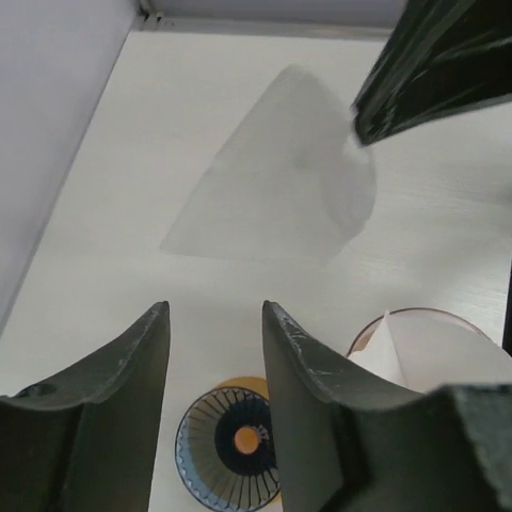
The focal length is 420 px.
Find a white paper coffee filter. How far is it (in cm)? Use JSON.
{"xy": [424, 352], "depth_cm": 31.3}
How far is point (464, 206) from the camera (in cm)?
56.8
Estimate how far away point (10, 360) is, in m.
0.653
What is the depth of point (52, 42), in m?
0.668
